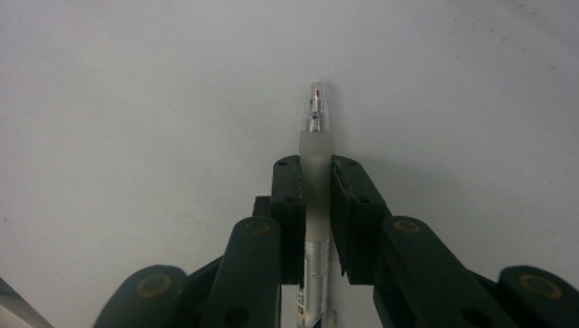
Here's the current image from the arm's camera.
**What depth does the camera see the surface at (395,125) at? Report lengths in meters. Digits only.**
0.099

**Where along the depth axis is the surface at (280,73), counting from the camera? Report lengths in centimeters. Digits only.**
10.5

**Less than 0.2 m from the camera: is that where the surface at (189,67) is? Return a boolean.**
True

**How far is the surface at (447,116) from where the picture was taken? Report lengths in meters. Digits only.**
0.094

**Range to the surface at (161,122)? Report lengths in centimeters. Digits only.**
12.3

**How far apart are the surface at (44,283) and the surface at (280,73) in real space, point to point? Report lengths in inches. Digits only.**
7.1

